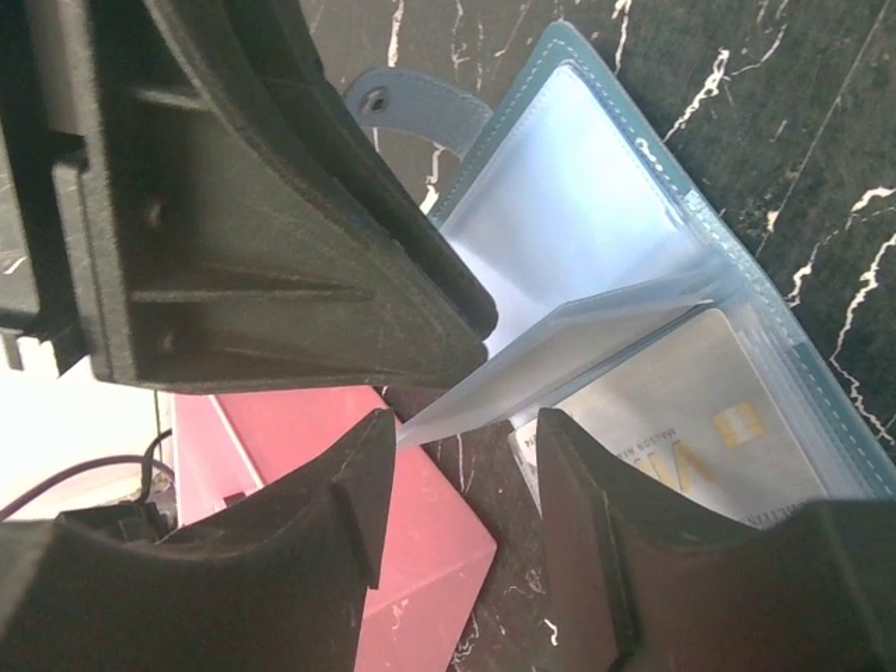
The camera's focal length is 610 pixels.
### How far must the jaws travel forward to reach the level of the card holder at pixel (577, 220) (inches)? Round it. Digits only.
2

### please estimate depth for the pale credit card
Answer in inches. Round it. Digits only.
7

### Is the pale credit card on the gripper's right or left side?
right

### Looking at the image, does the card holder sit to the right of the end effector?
Yes.

